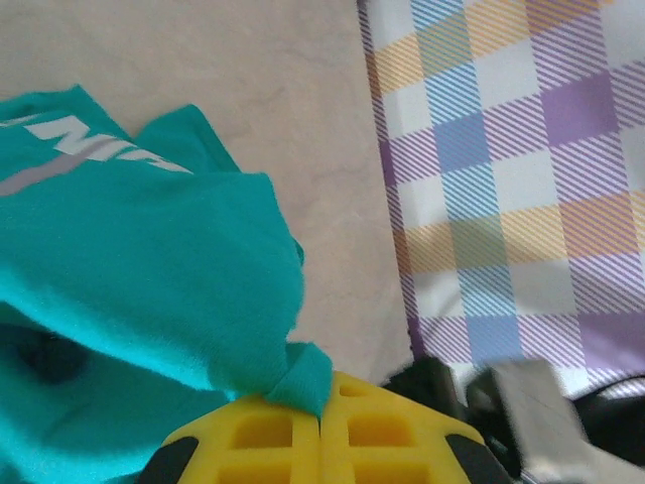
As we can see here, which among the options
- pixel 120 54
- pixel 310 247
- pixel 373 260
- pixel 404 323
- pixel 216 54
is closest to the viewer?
pixel 120 54

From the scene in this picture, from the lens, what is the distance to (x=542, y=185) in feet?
2.039

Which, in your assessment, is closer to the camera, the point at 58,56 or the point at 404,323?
the point at 58,56

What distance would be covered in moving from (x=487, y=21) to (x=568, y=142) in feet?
0.786

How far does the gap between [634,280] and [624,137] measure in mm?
205

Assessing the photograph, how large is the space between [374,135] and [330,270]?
0.284 m

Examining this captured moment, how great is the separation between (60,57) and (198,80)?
0.129m

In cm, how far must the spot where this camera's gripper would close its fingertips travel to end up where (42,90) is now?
31.9

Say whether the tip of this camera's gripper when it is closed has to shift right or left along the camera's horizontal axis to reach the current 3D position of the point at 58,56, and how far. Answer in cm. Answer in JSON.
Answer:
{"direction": "left", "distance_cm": 19.9}

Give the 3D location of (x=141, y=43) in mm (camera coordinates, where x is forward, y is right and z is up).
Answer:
(357, -160, 182)

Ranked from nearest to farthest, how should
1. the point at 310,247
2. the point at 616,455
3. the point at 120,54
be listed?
the point at 616,455 < the point at 120,54 < the point at 310,247

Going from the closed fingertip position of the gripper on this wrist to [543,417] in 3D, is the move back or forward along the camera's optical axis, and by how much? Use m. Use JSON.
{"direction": "forward", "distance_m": 0.043}

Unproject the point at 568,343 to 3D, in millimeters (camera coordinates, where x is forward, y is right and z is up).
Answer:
(623, 401, -159)

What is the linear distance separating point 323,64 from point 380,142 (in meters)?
0.233

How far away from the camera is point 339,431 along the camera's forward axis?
0.064m

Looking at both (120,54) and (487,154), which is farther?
(487,154)

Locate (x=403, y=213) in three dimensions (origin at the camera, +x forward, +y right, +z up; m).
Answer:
(0.768, 0.168, 0.058)

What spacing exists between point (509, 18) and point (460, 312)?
496mm

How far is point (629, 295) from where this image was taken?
57.1 cm

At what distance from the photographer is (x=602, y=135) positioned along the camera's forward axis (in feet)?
1.867

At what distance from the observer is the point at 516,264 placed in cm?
65.8

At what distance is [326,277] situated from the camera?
0.530m

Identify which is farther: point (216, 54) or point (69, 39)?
point (216, 54)

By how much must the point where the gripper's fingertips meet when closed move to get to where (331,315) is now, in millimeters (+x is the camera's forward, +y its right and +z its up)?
(437, 18, -60)

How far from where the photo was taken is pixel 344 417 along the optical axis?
0.068 metres

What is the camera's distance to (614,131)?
1.837 ft

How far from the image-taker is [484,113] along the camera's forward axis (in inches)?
26.06
